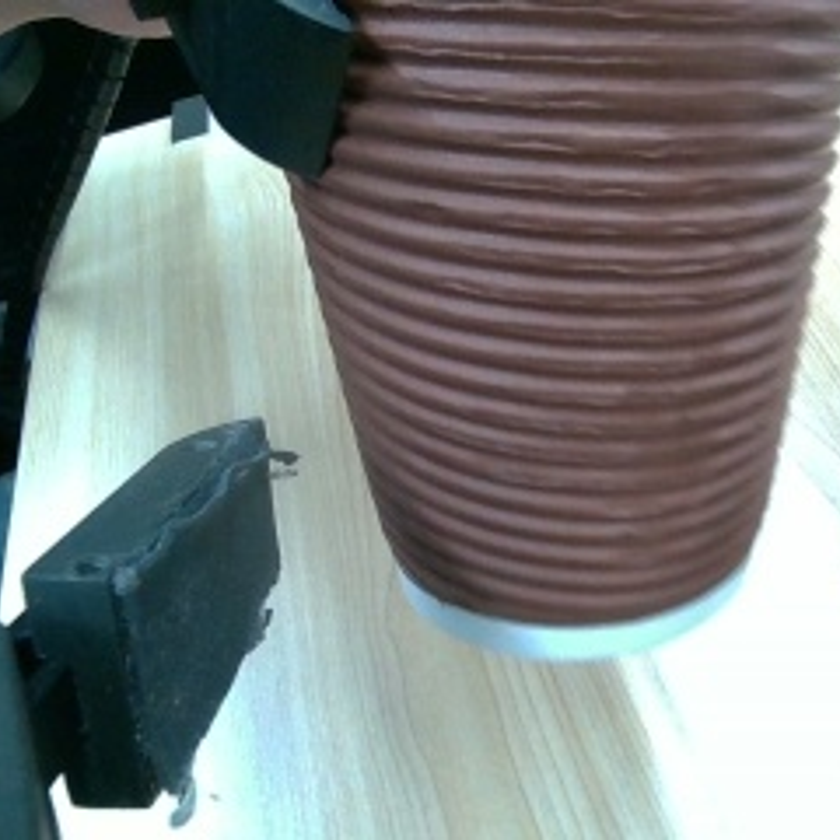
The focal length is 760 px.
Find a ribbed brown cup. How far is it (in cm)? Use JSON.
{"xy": [561, 208], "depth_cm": 7.7}
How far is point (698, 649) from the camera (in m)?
0.194
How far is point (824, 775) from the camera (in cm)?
17.2
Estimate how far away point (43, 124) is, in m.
0.331
